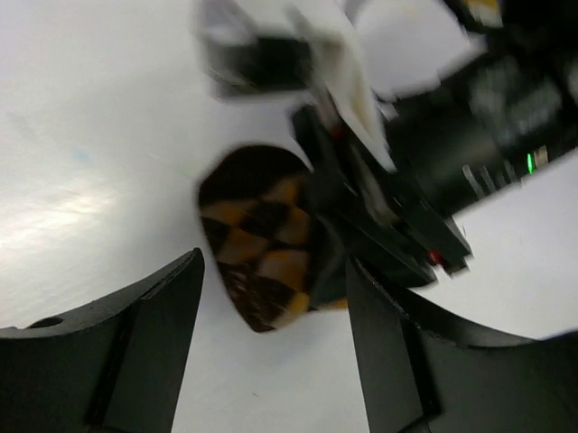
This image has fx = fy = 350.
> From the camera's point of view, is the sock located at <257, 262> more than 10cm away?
yep
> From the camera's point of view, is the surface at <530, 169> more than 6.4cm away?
yep
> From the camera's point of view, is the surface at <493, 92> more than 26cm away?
nope
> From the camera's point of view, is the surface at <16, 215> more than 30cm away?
nope
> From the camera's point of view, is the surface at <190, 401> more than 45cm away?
nope
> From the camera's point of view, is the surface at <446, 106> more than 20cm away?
nope
